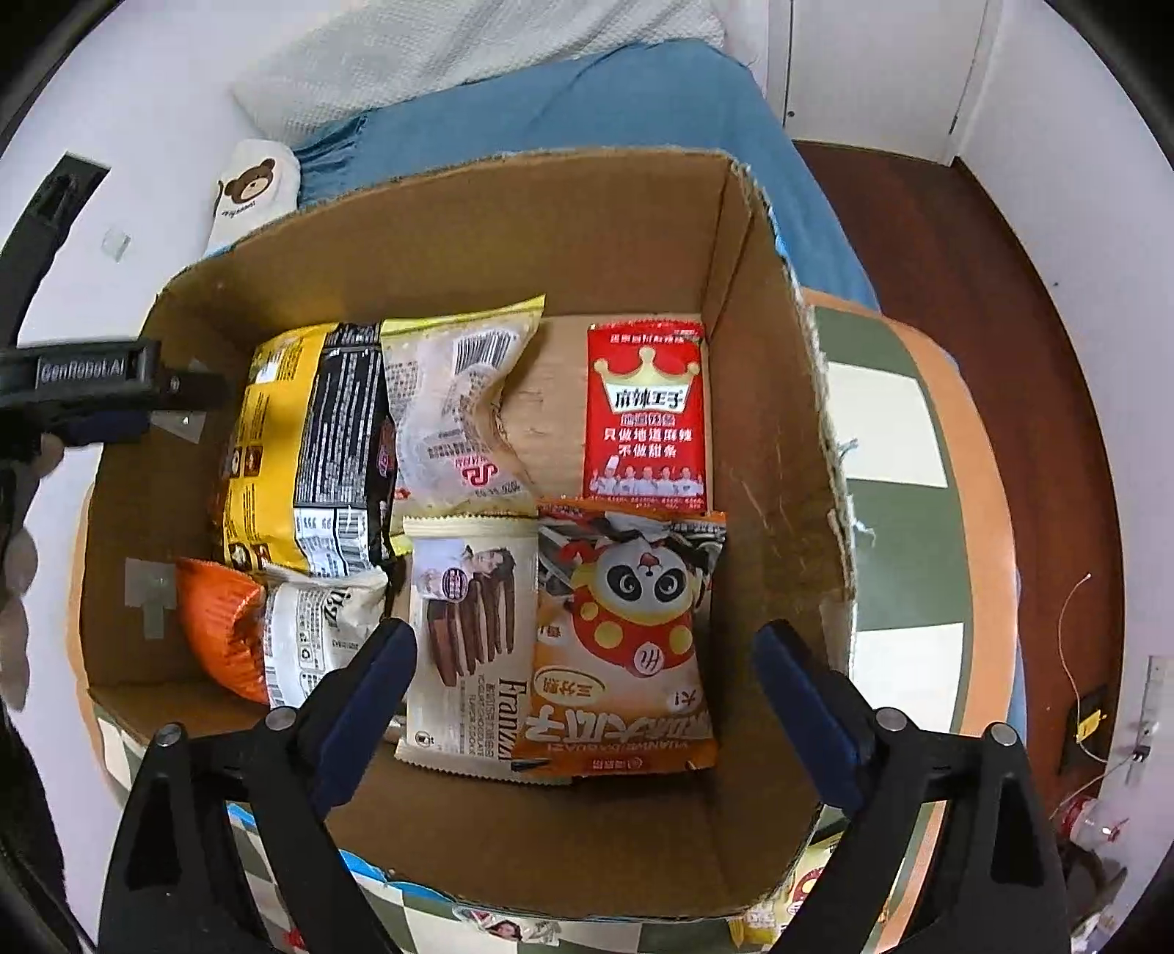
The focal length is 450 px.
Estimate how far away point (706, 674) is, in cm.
17.5
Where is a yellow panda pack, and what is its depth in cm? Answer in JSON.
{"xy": [312, 455], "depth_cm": 19.7}
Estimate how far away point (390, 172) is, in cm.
80.2
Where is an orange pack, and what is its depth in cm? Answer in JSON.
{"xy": [617, 697], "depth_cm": 15.6}
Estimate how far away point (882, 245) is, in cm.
101.6
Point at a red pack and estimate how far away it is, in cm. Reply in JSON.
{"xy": [646, 389], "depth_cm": 20.9}
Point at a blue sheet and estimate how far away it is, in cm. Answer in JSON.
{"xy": [486, 117], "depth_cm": 78.1}
